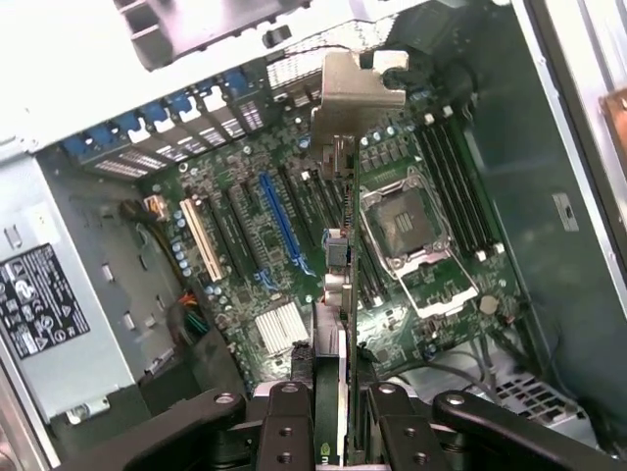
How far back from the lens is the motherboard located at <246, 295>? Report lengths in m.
about 0.398 m
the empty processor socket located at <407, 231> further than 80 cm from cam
no
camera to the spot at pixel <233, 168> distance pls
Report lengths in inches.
about 15.5 in
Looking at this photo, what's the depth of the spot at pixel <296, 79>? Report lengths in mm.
about 352 mm
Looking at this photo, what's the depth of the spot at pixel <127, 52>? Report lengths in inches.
about 15.9 in
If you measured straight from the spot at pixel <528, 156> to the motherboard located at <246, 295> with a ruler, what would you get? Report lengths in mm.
about 286 mm
